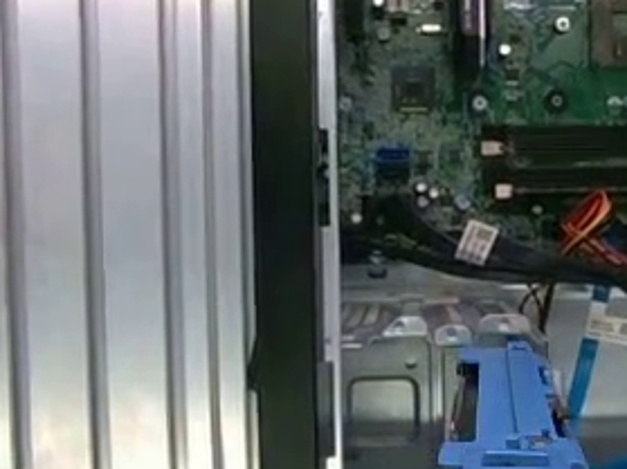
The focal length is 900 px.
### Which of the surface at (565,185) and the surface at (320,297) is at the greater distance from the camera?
the surface at (565,185)

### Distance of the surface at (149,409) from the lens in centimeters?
47.7cm

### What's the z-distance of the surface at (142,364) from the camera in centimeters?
47.7cm

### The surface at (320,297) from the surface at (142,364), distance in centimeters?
20.9cm

